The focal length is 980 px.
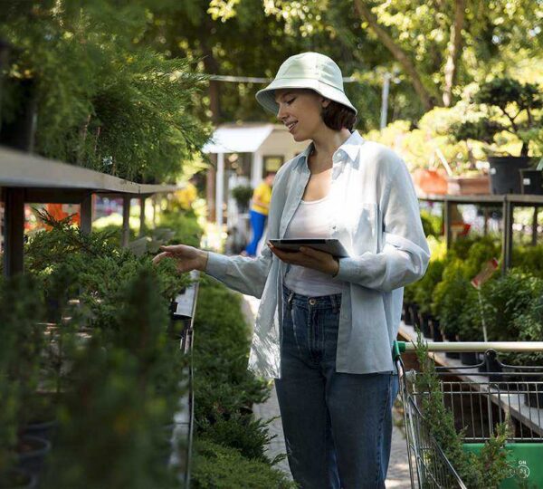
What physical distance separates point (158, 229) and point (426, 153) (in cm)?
420

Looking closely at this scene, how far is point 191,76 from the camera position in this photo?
11.0ft

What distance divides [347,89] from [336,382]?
59.6ft

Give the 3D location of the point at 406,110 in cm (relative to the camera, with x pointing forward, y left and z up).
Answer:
(2389, -330, 328)

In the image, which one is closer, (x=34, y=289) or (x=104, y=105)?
(x=34, y=289)

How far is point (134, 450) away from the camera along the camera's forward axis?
1.13 m

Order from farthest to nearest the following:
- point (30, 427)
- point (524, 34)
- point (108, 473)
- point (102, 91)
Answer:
point (524, 34) > point (102, 91) > point (30, 427) > point (108, 473)

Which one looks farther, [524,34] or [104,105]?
[524,34]

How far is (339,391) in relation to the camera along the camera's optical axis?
3084mm

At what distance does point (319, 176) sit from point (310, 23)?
900 centimetres

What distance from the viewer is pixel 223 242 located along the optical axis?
48.9ft

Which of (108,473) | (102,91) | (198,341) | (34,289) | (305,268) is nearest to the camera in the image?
(108,473)

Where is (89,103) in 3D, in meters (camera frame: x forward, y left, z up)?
(2.06, 0.38, 0.30)

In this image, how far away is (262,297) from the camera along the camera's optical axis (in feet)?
11.0

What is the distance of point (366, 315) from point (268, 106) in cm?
93

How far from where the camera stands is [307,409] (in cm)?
320

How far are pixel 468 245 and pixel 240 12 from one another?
7.96m

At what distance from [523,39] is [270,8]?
5.05 metres

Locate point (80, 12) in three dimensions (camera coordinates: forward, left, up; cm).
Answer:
(225, 44, 53)

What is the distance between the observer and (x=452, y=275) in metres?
7.12

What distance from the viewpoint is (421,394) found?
3105mm

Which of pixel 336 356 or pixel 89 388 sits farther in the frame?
pixel 336 356

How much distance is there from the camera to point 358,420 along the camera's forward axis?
10.1ft
